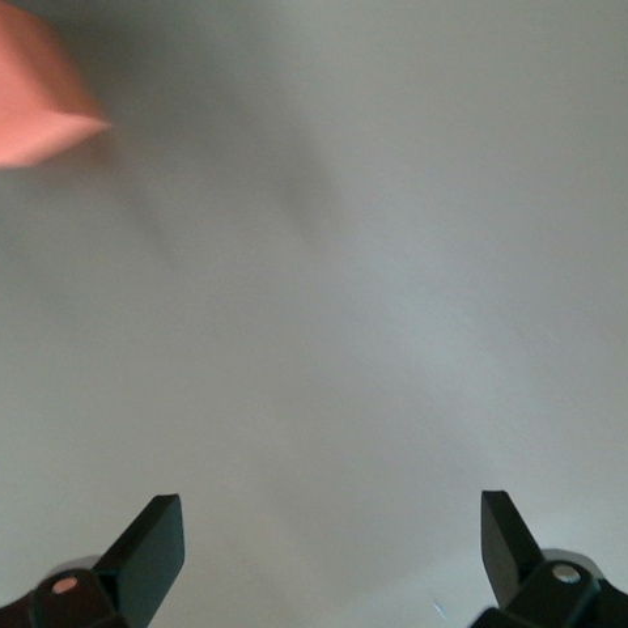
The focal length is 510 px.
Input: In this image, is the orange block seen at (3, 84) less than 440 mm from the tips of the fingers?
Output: yes
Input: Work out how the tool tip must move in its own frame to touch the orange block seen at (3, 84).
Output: left 163 mm, up 161 mm, forward 99 mm
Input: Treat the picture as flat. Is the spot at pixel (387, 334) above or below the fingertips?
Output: above
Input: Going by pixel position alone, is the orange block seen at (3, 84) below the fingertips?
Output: no
